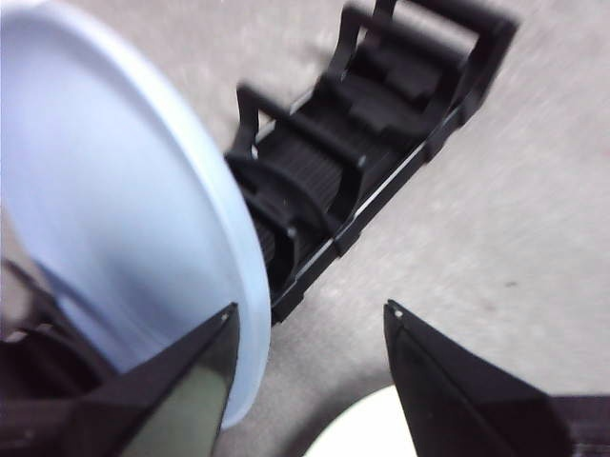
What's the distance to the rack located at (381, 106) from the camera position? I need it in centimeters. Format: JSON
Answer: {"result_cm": 35.8}
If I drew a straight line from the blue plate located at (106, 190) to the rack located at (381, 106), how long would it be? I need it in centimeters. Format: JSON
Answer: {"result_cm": 22.8}
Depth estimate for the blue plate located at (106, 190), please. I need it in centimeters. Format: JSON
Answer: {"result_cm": 21.8}
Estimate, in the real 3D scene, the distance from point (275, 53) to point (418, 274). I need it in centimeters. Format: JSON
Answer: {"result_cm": 25.9}
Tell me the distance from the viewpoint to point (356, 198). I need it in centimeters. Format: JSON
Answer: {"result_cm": 28.1}
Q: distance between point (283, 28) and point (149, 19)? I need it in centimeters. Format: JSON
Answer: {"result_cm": 13.9}
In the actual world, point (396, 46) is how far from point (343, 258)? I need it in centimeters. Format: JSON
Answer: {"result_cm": 16.4}
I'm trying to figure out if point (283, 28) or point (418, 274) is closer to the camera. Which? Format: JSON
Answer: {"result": "point (418, 274)"}
